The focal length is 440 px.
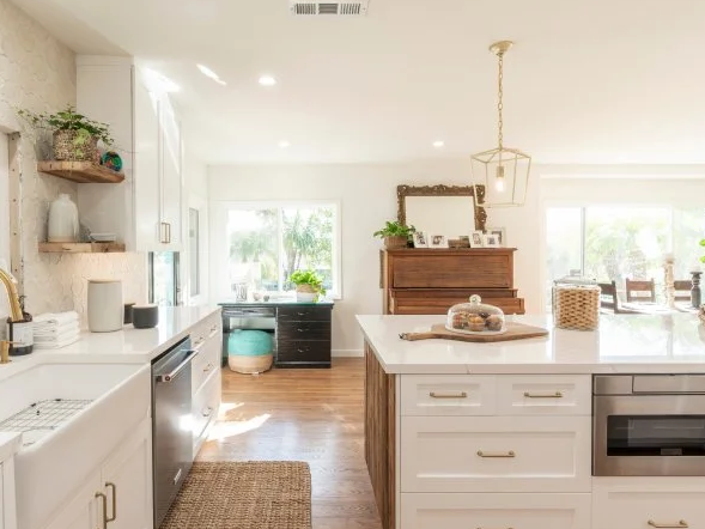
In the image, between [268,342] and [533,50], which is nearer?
[533,50]

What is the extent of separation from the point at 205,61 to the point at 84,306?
1.62m

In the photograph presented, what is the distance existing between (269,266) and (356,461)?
3.16 meters

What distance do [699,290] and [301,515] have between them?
18.3 ft

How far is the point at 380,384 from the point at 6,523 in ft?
4.87

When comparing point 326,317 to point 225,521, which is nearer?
point 225,521

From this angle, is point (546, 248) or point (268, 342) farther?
point (546, 248)

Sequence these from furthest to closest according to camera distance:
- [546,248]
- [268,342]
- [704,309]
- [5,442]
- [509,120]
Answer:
[546,248]
[268,342]
[509,120]
[704,309]
[5,442]

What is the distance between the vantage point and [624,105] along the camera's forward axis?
11.9 feet

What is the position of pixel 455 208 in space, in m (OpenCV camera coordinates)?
(1.23, -0.69, 5.55)

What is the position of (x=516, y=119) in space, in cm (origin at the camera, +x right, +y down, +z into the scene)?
(137, -124, 388)

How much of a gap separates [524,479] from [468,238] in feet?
11.5

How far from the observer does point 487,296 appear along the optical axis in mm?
4820

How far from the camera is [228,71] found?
2.65 meters

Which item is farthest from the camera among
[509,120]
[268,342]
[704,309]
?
[268,342]

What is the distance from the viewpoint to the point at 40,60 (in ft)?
6.60

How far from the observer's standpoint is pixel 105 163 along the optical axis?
2275mm

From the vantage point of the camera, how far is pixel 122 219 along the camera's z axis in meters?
2.39

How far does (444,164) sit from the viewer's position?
558 cm

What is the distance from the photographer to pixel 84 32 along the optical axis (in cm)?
210

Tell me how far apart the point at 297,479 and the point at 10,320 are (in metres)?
1.71

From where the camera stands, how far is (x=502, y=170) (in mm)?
2496

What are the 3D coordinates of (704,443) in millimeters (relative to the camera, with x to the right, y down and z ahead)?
(1305, 668, 1822)
